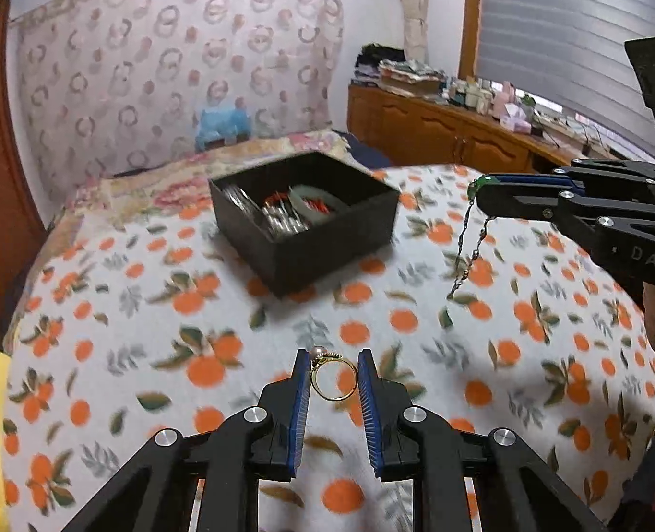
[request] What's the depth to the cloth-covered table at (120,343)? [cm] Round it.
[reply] 18 cm
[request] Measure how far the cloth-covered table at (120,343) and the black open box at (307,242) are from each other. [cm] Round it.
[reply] 17 cm
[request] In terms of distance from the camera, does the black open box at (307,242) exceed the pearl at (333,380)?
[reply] yes
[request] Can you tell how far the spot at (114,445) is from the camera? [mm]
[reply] 123 mm
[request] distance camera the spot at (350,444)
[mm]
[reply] 142 mm
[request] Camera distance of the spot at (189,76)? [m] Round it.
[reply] 1.48 m
